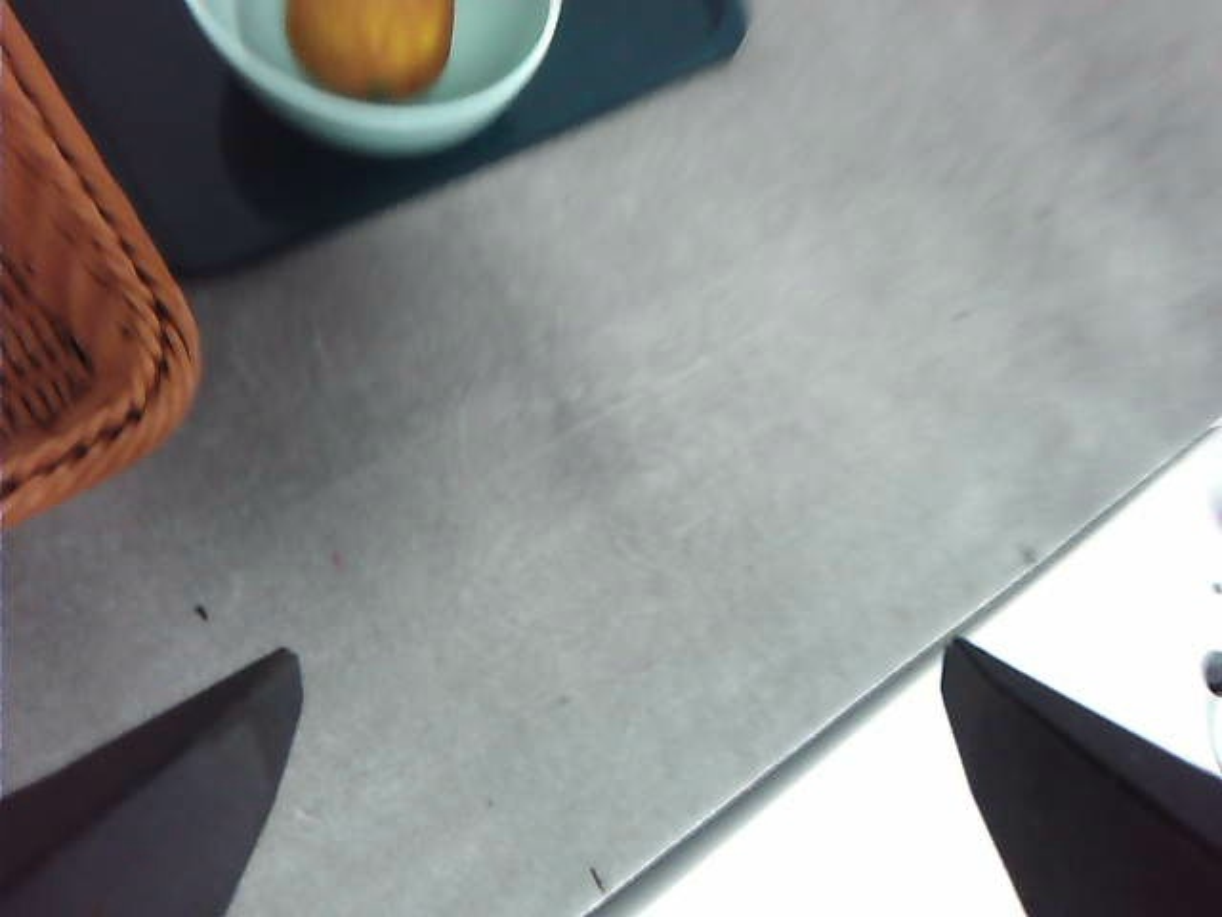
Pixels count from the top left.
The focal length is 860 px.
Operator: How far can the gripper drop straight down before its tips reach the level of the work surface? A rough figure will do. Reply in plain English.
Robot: I'd estimate 19 centimetres.
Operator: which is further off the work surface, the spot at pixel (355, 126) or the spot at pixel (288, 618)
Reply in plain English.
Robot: It's the spot at pixel (355, 126).
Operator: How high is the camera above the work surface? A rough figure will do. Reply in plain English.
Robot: The camera is at 31 centimetres.
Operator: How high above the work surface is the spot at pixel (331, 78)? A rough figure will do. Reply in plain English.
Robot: Its height is 3 centimetres.
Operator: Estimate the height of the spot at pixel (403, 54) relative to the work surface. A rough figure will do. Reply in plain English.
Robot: Its height is 4 centimetres.
